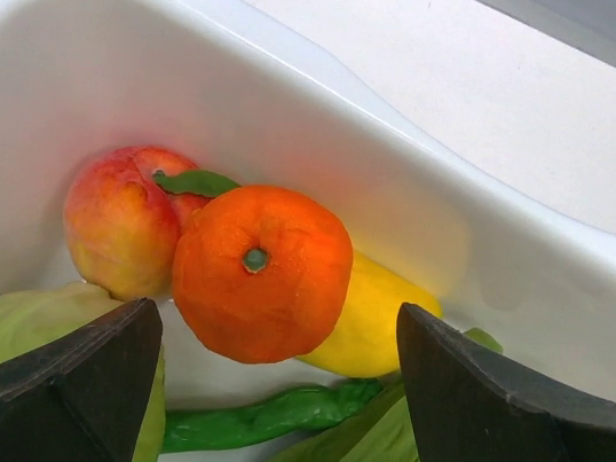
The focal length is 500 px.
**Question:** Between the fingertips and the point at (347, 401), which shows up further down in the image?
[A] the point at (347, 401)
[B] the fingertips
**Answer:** A

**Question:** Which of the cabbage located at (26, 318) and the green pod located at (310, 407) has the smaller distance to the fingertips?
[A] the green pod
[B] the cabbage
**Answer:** B

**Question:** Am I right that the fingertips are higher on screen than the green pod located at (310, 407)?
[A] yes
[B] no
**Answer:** A

